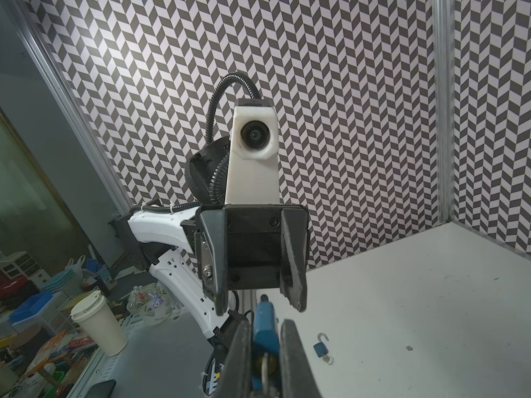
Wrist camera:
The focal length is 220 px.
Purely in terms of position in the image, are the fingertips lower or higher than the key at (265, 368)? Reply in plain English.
The fingertips are higher in the image.

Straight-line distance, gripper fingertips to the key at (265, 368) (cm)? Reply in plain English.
Straight-line range from the fingertips to the key at (265, 368): 3.1 centimeters.

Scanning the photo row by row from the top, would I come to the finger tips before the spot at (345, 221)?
No.

